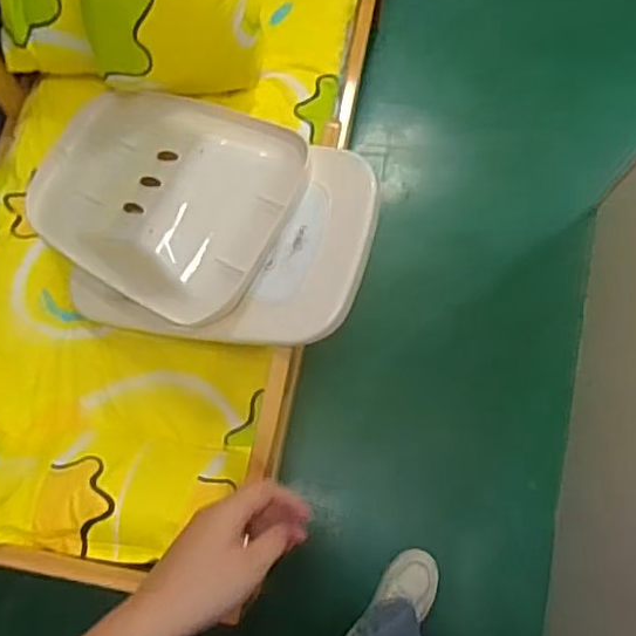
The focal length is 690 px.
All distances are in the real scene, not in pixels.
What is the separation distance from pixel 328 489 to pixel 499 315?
0.544 m

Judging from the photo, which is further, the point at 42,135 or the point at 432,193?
the point at 432,193

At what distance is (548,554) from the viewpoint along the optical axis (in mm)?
1385

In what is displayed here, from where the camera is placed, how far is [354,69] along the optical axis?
1.441 m

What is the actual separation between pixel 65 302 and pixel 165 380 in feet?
0.746

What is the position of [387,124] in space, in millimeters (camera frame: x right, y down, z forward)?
(175, -470, 1687)

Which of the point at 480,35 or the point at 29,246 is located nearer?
the point at 29,246

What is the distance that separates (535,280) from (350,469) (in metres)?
0.596

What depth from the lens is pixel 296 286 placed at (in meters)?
1.012

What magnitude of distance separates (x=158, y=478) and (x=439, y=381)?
74.5 cm

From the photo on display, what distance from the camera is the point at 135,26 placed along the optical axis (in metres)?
1.149

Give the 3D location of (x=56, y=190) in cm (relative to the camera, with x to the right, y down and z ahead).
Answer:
(-47.5, -23.2, 129.4)

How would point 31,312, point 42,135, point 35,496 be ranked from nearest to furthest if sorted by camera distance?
point 35,496
point 31,312
point 42,135

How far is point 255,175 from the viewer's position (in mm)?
1045

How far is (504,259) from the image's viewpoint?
5.161 ft

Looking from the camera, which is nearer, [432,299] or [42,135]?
[42,135]

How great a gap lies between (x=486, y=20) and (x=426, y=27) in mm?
171

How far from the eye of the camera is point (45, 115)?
1342 mm

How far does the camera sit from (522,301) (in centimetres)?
154.5

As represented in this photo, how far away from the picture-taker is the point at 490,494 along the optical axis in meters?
1.454

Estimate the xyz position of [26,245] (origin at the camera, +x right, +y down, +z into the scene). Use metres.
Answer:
(-0.512, -0.126, 1.251)

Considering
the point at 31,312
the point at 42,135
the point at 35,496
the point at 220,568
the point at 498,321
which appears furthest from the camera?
the point at 498,321

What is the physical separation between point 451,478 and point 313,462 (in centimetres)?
30.3
